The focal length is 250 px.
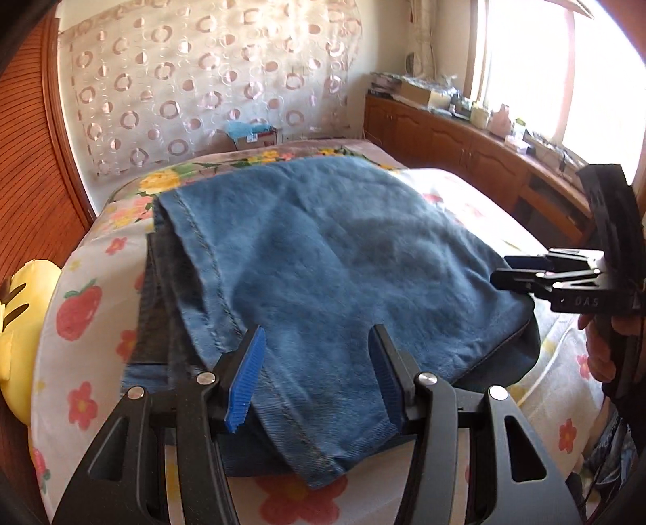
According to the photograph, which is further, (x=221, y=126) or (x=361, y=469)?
(x=221, y=126)

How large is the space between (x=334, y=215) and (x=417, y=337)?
0.370ft

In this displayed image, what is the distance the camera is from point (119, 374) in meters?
0.137

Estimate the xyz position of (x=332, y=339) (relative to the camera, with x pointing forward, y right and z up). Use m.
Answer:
(0.137, 0.009, -0.038)

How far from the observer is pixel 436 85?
4.090 ft

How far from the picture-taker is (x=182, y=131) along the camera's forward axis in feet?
4.516

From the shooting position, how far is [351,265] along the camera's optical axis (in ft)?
0.569

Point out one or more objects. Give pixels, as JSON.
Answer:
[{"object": "yellow plush", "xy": [15, 323]}]

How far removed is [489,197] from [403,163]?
0.719 meters

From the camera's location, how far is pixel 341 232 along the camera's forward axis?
189 millimetres

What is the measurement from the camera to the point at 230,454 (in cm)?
10.0

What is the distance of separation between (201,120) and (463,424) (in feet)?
6.357

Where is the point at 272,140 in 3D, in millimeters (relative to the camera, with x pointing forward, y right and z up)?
(1529, -302, 901)

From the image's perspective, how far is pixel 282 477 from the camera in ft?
0.332

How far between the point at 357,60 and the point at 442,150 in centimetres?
102.6

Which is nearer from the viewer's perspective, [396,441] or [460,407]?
[460,407]

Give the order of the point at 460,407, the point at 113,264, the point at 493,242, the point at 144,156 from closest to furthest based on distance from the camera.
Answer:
the point at 460,407 < the point at 113,264 < the point at 493,242 < the point at 144,156

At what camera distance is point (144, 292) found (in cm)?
18.9
